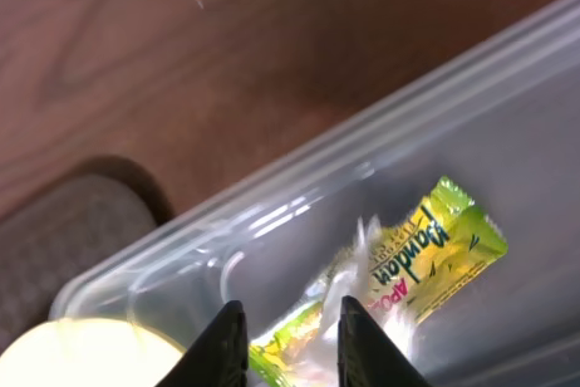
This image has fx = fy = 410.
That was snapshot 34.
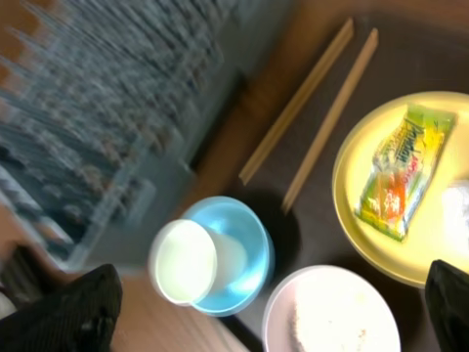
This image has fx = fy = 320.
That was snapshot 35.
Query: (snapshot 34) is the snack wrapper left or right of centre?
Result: right
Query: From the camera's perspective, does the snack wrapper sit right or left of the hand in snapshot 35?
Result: right
